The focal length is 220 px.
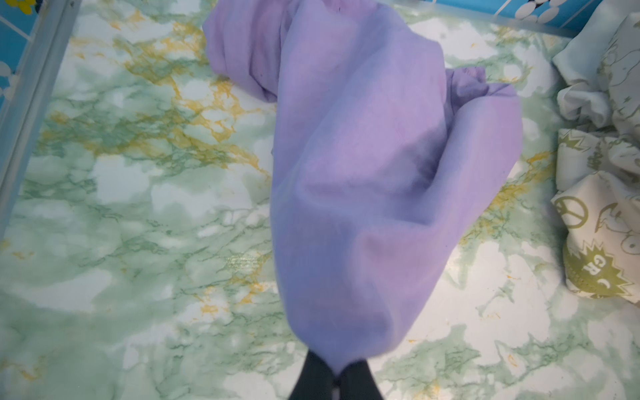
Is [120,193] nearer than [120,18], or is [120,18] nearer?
[120,193]

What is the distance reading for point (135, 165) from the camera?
0.657ft

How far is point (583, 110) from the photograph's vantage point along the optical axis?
0.912ft

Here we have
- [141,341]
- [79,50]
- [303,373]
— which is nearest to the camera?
[303,373]

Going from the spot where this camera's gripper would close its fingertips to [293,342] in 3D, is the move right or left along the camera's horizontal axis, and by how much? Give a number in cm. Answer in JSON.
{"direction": "left", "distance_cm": 3.4}

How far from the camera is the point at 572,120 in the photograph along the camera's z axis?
29.9 cm

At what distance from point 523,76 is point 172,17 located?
0.431 metres

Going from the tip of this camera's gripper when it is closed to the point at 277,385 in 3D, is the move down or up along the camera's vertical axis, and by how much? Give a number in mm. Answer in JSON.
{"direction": "down", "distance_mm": 102}

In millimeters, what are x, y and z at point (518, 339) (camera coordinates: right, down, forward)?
(183, 145, 223)

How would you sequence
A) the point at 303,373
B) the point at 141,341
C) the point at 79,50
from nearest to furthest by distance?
the point at 303,373
the point at 141,341
the point at 79,50

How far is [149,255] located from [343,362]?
201 millimetres

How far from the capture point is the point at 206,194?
0.672ft

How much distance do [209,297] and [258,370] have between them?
0.226ft

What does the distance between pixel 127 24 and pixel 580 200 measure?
49.4 cm

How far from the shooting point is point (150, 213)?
0.194m

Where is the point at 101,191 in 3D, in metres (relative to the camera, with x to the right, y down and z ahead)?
(-0.200, 0.005, 0.192)

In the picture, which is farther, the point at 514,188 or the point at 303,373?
the point at 514,188

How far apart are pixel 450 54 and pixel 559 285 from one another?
28.0cm

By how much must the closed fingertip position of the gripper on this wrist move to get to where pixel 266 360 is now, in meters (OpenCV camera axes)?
(-0.055, 0.085, 0.091)

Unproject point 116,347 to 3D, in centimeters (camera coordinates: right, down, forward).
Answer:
(-16.6, 11.6, 17.2)

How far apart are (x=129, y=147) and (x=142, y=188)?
0.039 metres

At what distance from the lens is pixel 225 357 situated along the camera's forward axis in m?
0.181

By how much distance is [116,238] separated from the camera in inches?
7.33

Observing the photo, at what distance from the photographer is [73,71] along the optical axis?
0.208 metres

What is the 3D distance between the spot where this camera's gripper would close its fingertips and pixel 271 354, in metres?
0.134

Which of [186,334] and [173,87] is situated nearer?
[186,334]

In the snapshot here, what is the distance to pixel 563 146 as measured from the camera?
10.54 inches
